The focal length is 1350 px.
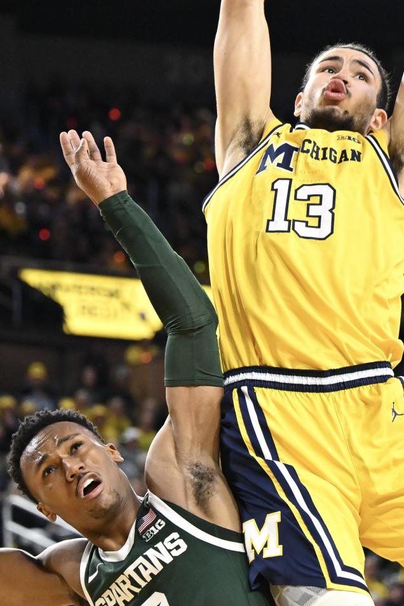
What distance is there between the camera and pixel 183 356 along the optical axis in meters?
3.82

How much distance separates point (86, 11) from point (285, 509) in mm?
19885

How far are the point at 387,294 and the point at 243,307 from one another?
42 centimetres

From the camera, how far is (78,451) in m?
3.91

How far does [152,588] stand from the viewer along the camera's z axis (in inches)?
150

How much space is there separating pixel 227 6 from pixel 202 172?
55.8ft

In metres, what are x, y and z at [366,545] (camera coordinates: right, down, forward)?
(0.48, 0.71, 3.97)

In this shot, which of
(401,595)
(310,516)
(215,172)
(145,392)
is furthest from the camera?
(215,172)

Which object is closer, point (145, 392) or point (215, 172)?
point (145, 392)

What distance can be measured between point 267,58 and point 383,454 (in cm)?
135

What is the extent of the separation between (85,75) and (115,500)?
2064 centimetres

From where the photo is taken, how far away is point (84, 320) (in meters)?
17.7

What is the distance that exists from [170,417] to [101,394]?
1199 centimetres

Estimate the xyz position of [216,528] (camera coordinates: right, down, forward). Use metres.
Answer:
(0.04, 0.64, 3.82)

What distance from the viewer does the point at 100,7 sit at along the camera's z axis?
22558mm

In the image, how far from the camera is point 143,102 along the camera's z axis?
23101mm

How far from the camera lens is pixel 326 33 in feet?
78.1

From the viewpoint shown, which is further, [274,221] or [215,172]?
[215,172]

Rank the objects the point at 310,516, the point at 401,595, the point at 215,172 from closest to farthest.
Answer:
the point at 310,516, the point at 401,595, the point at 215,172

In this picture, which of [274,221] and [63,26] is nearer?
[274,221]

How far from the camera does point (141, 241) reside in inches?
152

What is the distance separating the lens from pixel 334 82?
4.16 m

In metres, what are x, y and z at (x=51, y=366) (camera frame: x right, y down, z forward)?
(-1.92, 0.81, 17.28)
